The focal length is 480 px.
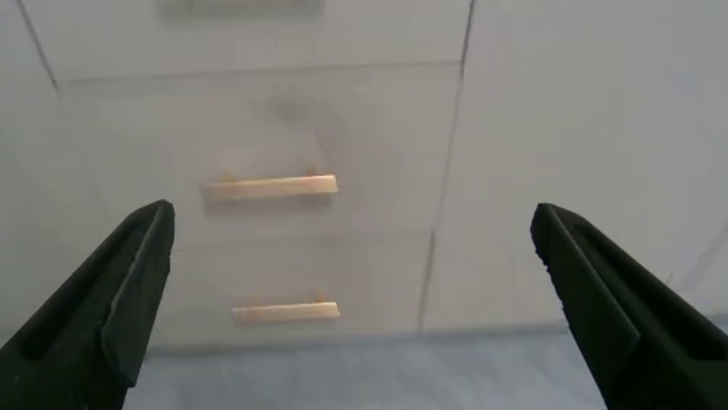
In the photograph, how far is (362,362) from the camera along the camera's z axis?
0.80 m

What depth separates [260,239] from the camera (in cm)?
62.5

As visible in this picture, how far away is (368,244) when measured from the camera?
2.172 ft

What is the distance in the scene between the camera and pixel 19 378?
7.1 cm

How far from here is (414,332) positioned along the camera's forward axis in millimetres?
834

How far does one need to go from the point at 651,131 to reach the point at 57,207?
71.6 cm

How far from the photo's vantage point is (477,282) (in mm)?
752

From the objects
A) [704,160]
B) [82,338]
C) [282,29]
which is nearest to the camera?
[82,338]

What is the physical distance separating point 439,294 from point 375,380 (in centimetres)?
18.0

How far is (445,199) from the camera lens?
2.044 ft

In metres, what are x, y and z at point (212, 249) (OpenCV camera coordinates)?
(-0.206, 0.060, 0.625)

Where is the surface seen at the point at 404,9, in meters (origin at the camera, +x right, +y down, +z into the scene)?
(0.036, -0.180, 0.451)

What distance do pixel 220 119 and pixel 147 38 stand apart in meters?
0.10

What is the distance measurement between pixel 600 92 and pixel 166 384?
0.75 meters

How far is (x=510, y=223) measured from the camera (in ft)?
2.20

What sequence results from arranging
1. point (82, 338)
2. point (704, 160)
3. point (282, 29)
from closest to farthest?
point (82, 338) → point (282, 29) → point (704, 160)

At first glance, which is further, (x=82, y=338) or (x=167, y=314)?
(x=167, y=314)

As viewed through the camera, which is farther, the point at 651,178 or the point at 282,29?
the point at 651,178

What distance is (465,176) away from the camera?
60.1 centimetres

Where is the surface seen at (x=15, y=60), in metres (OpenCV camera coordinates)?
(-0.329, -0.137, 0.423)

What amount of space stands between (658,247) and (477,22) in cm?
49.6

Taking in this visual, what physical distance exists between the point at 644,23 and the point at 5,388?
22.79 inches
